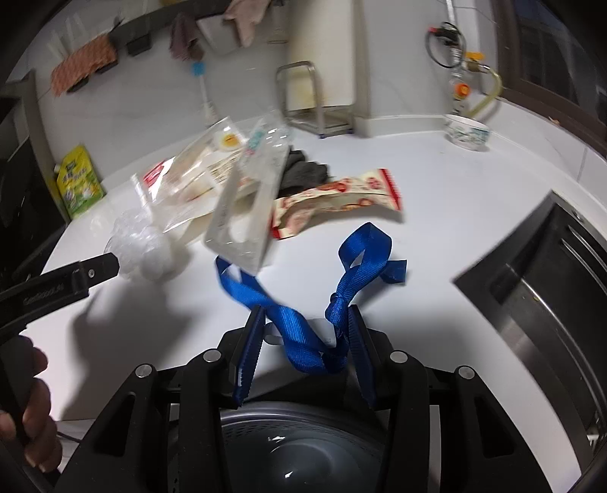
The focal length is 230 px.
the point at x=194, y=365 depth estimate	6.7 cm.
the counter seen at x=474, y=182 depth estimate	26.1 cm.
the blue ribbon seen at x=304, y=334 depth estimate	10.5 cm.
